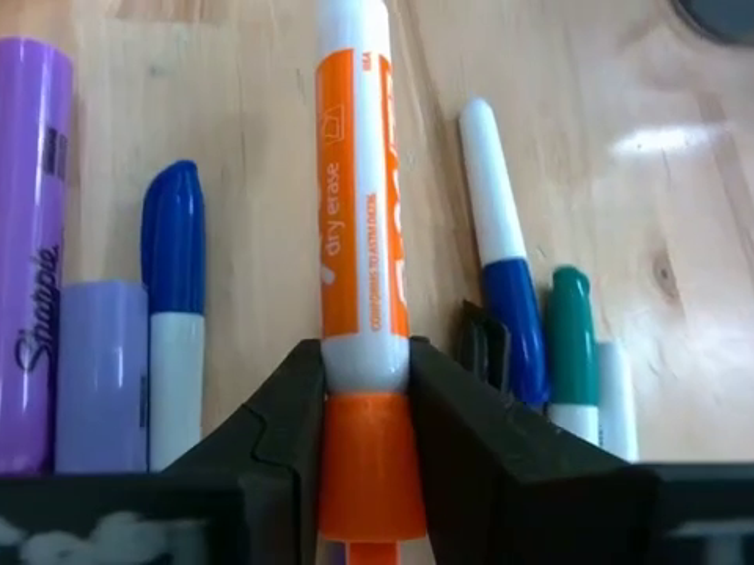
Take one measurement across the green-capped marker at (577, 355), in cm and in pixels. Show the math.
Physical size ≈ 1.3 cm
Edge pixels: (549, 356), (596, 355)
Size in the image = √((596 − 549)² + (356 − 355)²) = 47 px
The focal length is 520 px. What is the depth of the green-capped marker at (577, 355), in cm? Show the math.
Distance = focal length × physical size / size in the image = 520 × 1.3 / 47 = 14.4 cm
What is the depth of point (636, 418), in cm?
15.1
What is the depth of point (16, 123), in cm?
11.1
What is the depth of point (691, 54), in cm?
19.1
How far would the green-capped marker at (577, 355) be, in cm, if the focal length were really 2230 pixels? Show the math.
Distance = focal length × physical size / size in the image = 2230 × 1.3 / 47 = 61.7 cm
